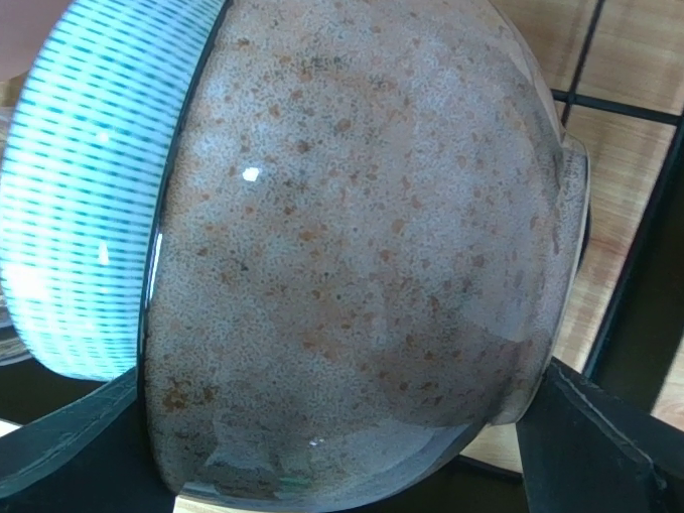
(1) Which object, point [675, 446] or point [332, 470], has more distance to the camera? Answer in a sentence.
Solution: Of the two, point [675, 446] and point [332, 470], the farther is point [332, 470].
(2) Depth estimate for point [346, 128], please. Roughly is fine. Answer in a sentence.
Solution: Point [346, 128] appears at a camera distance of 10 cm.
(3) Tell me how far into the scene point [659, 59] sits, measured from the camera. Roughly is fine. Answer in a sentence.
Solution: Point [659, 59] is at a depth of 20 cm.
